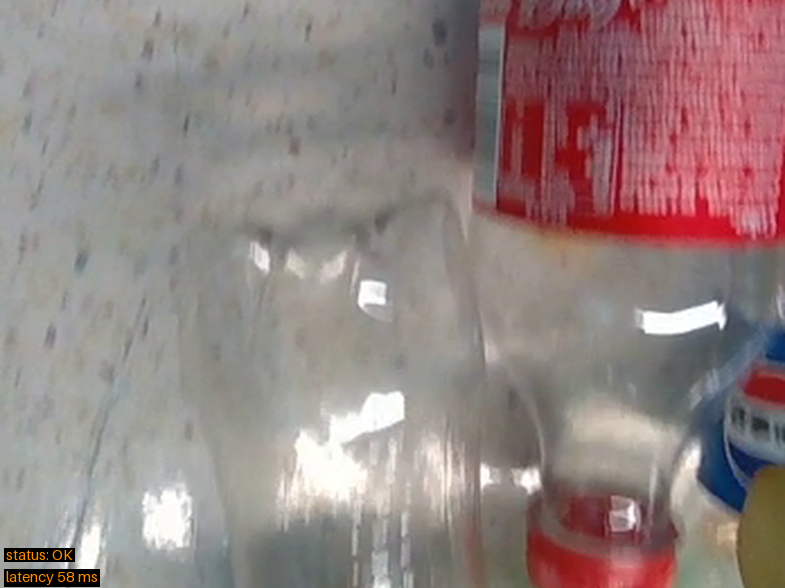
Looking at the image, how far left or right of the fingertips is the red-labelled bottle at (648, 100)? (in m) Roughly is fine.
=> Probably 0.05 m to the right.
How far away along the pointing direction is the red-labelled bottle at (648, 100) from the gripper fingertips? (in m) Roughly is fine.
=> Around 0.07 m to go.
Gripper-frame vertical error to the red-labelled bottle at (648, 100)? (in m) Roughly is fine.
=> A correction of 0.02 m up.
